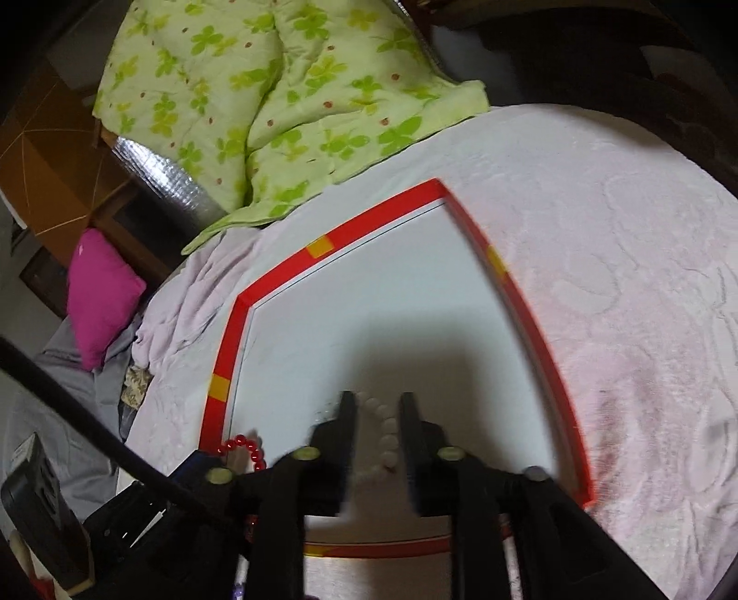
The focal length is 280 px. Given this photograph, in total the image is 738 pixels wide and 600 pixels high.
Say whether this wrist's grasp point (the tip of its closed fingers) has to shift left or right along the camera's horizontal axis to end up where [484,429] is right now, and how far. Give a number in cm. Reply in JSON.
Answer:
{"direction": "right", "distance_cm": 5.5}

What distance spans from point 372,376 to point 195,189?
946mm

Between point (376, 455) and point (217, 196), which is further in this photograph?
point (217, 196)

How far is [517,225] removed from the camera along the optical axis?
19.6cm

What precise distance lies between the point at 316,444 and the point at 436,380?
0.294 ft

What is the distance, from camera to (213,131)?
1.758 feet

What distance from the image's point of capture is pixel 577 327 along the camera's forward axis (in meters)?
0.136

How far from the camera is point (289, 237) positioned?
1.399 feet

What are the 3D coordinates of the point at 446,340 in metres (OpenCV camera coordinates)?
(0.045, 0.009, 0.170)

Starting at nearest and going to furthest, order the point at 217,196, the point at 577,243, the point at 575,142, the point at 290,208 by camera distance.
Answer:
the point at 577,243 → the point at 575,142 → the point at 290,208 → the point at 217,196

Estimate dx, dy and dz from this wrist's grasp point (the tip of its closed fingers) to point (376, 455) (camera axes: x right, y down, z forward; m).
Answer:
(0.000, 0.038, 0.021)

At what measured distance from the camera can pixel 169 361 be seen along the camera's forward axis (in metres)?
0.499

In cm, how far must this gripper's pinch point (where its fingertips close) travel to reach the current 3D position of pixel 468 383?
5.5

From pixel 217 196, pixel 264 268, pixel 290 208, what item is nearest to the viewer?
pixel 264 268

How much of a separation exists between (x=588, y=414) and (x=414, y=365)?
0.108m

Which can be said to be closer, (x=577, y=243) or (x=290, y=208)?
(x=577, y=243)

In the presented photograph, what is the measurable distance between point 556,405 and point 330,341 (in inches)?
6.47

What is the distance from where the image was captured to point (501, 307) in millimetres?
163

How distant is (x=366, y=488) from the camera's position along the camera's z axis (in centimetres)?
14.2

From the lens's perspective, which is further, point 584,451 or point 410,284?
point 410,284

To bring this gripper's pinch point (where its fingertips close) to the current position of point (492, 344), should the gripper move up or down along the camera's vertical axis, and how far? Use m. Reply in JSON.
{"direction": "up", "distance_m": 0.026}

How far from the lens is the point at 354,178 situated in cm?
43.2

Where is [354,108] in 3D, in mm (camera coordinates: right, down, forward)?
(-43, -480, 491)

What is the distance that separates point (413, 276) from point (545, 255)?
102mm

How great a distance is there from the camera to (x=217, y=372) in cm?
25.4

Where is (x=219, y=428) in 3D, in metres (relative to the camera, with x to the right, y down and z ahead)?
(-0.145, 0.096, 0.226)

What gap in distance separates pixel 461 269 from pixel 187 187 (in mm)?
972
